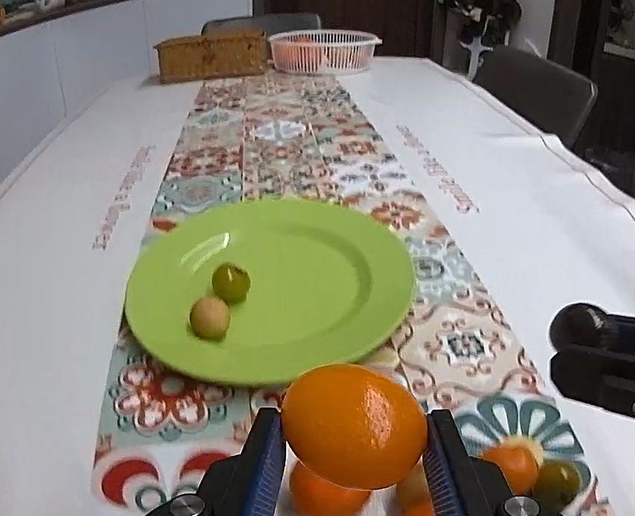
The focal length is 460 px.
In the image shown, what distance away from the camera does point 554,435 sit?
24.0cm

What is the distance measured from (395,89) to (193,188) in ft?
1.761

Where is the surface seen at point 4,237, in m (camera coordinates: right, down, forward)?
(-0.374, -0.034, 0.458)

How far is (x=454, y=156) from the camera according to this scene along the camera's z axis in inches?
23.24

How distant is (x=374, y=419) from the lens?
0.342 ft

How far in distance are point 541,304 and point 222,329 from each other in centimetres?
24.9

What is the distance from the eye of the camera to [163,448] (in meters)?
0.244

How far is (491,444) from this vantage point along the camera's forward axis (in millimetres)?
238

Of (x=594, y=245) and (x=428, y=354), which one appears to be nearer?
(x=428, y=354)

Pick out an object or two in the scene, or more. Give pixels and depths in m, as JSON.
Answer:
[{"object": "patterned table runner", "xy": [275, 148], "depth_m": 0.610}, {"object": "small green fruit", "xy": [231, 284], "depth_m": 0.330}, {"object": "white tablecloth", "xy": [547, 185], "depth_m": 0.530}, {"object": "wicker box", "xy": [212, 55], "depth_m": 0.977}, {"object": "green plate", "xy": [350, 320], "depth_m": 0.314}, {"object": "small tan fruit", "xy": [210, 318], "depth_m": 0.302}]

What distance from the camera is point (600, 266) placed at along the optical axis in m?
0.386

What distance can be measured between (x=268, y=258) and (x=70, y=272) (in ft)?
0.633

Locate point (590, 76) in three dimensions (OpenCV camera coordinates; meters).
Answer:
(1.185, -0.844, 1.679)

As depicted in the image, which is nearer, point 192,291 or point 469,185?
point 192,291

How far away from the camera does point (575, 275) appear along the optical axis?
372 mm

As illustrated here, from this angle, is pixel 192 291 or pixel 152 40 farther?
pixel 152 40

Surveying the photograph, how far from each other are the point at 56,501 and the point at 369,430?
8.67 inches

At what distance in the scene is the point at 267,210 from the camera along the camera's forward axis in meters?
0.427
